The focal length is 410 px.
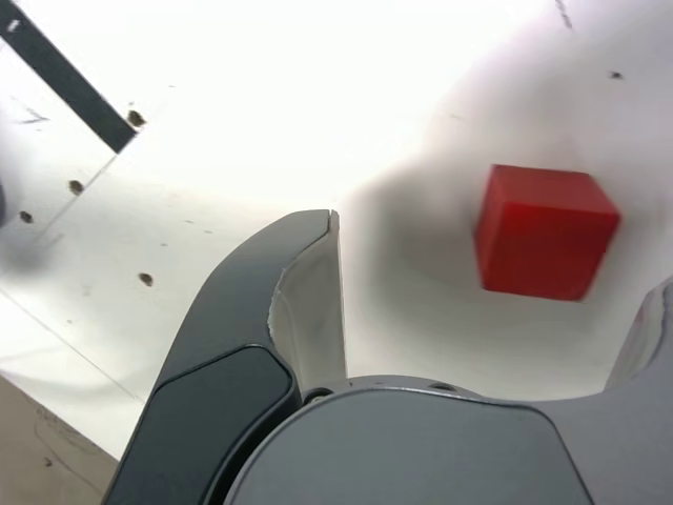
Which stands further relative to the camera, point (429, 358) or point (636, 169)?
point (429, 358)

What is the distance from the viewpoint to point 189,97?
0.19m

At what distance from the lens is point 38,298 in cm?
29.6

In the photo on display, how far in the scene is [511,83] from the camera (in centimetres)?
16.2

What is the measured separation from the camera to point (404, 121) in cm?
17.8

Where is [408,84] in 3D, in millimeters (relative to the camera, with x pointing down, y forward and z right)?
(-70, 170, 31)

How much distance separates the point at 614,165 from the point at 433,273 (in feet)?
0.30

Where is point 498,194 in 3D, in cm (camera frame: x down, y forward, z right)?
(-2.3, 16.1, 6.5)

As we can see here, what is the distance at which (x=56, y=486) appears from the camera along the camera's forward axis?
244.5 cm

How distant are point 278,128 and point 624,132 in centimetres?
14.6

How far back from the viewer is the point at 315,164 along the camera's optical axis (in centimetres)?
19.7

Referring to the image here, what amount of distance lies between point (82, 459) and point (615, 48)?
2826mm

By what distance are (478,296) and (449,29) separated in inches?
5.11

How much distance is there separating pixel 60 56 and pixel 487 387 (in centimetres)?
29.4

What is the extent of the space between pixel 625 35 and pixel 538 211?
0.232 ft

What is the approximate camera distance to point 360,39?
16.4 centimetres

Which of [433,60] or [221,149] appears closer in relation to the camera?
[433,60]

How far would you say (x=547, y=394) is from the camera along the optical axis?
248 mm

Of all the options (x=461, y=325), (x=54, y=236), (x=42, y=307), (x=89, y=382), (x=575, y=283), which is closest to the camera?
(x=575, y=283)

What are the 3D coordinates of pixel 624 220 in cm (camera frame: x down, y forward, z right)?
(-1.5, 18.2, 13.0)

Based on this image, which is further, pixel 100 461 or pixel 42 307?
pixel 100 461

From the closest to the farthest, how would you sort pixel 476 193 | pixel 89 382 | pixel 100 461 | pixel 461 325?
pixel 476 193 < pixel 461 325 < pixel 89 382 < pixel 100 461

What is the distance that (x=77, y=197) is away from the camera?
23.7 centimetres
